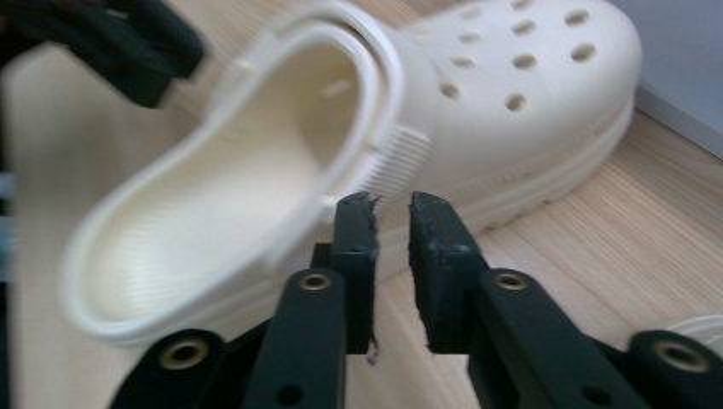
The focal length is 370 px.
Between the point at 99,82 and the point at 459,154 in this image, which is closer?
the point at 459,154

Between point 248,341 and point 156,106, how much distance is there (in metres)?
0.129

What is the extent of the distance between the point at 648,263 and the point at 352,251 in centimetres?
15.2

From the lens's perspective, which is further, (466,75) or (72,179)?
(72,179)

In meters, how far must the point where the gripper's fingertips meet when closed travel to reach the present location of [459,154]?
0.038

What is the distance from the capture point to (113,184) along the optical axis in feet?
0.786

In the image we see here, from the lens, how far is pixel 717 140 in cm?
17.4

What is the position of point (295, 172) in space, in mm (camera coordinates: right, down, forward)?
(-31, -15, 175)

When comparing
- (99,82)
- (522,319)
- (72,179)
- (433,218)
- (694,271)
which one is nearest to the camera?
(522,319)

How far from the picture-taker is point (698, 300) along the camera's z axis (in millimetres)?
148

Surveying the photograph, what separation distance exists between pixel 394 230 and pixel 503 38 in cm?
8.9

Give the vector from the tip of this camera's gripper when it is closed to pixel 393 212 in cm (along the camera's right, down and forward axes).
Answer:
(0.2, -0.4, 1.0)

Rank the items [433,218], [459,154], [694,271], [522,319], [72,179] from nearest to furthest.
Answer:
1. [522,319]
2. [433,218]
3. [459,154]
4. [694,271]
5. [72,179]

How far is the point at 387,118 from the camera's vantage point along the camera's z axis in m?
0.100

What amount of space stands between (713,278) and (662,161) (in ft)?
0.194

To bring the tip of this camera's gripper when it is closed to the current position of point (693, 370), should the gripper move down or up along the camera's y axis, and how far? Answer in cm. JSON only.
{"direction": "down", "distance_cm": 1.7}

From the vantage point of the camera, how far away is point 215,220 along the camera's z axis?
174 millimetres

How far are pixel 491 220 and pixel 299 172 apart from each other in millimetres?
92

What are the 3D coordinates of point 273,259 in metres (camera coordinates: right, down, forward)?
(-0.029, 0.018, 0.122)

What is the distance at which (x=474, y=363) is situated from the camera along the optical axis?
75 millimetres

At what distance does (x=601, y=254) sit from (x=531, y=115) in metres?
0.077

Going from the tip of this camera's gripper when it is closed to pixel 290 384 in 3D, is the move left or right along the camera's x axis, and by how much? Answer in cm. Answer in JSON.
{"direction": "left", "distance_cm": 1.8}

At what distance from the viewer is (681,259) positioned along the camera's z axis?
0.157 metres

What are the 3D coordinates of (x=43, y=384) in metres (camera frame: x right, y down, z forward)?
(-0.157, 0.089, 0.182)

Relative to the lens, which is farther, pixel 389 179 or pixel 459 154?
pixel 459 154

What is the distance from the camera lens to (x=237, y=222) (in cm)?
17.2

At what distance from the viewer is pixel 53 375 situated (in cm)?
18.3
